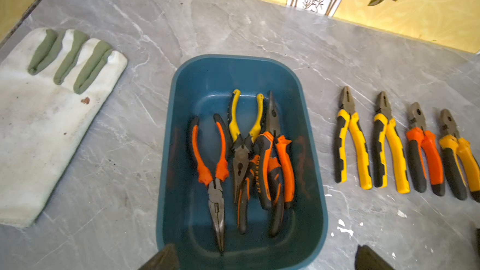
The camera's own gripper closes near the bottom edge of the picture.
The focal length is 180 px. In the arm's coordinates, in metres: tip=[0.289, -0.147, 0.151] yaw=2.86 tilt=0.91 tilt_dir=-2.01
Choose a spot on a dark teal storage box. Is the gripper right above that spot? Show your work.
Dark teal storage box: at (257, 256)
Where the gripper would land: (242, 246)
Offset right in the picture: about 0.020 m
Offset up in the picture: about -0.010 m
Picture right, in the arm's axes = (cos(yaw), sin(yaw)) = (cos(2.86), sin(2.86)) = (-0.961, 0.278)
Picture up, in the arm's axes = (-sin(yaw), cos(yaw)) = (-0.278, -0.961)
Move = offset right * picture right + offset up * picture up = 0.020 * (-0.961, 0.278) + (-0.010) * (-0.278, -0.961) = (-0.016, 0.015) m
New position = tip + move = (0.289, -0.147) + (-0.016, 0.015) = (0.273, -0.132) m
Distance to move = sqrt((-0.016)^2 + 0.015^2) = 0.022 m
Lined up (within 0.02 m)? 0.022 >= 0.02, so no
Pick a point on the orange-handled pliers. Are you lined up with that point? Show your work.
Orange-handled pliers: at (212, 182)
Where the gripper would land: (242, 246)
Offset right in the picture: about -0.042 m
Offset up in the picture: about 0.069 m
Picture right, in the arm's axes = (cos(yaw), sin(yaw)) = (cos(2.86), sin(2.86)) = (-0.961, 0.278)
Picture up, in the arm's axes = (-sin(yaw), cos(yaw)) = (-0.278, -0.961)
Move = offset right * picture right + offset up * picture up = -0.042 * (-0.961, 0.278) + 0.069 * (-0.278, -0.961) = (0.021, -0.078) m
New position = tip + move = (0.289, -0.147) + (0.021, -0.078) = (0.310, -0.225) m
Distance to move = sqrt(0.021^2 + (-0.078)^2) = 0.081 m
Lined up (within 0.02 m)? 0.081 >= 0.02, so no
